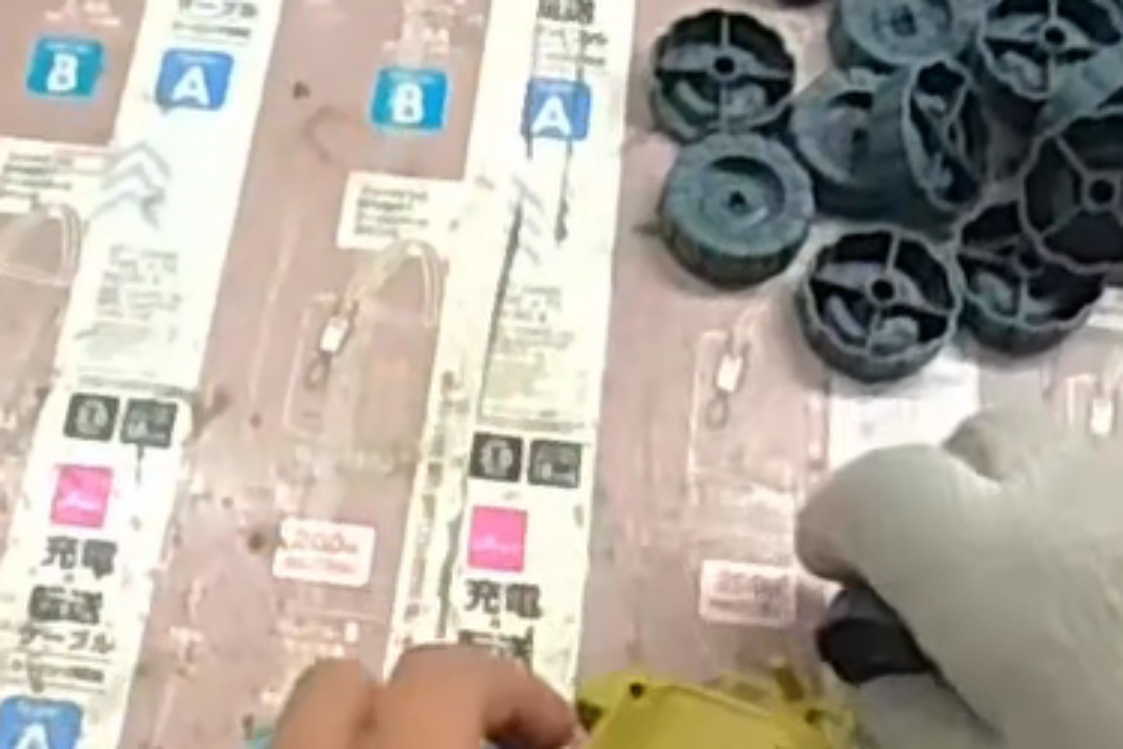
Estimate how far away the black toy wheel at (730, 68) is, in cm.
46.0
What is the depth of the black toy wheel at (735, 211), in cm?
44.3
